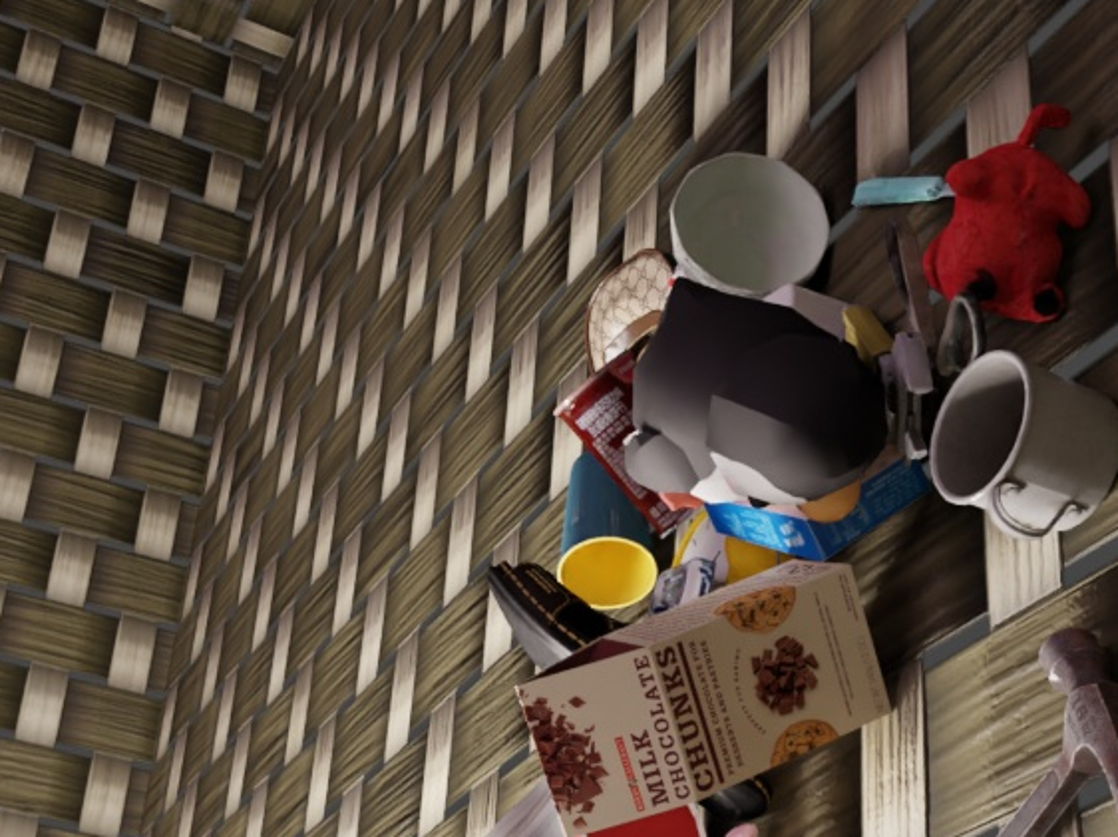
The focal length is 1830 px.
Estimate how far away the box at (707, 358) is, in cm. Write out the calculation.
Opposite edges: (681, 278), (833, 343)
Physical size across the line of sight ≈ 11.3 cm
Size in pixels = √((833 - 681)² + (343 - 278)²) = 165 px
Distance from the camera = focal length × physical size / size in pixels = 1830 × 11.3 / 165 = 125.3 cm
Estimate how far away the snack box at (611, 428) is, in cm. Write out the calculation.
Opposite edges: (592, 374), (697, 508)
Physical size across the line of sight ≈ 12.2 cm
Size in pixels = √((697 - 592)² + (508 - 374)²) = 170 px
Distance from the camera = focal length × physical size / size in pixels = 1830 × 12.2 / 170 = 131.3 cm
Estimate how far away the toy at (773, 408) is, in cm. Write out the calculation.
Opposite edges: (632, 394), (885, 394)
Physical size across the line of sight ≈ 14.7 cm
Size in pixels = 885 - 632 = 253 px
Distance from the camera = focal length × physical size / size in pixels = 1830 × 14.7 / 253 = 106.3 cm
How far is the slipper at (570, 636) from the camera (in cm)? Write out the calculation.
Opposite edges: (488, 572), (767, 796)
Physical size across the line of sight ≈ 24.0 cm
Size in pixels = √((767 - 488)² + (796 - 572)²) = 358 px
Distance from the camera = focal length × physical size / size in pixels = 1830 × 24.0 / 358 = 122.7 cm
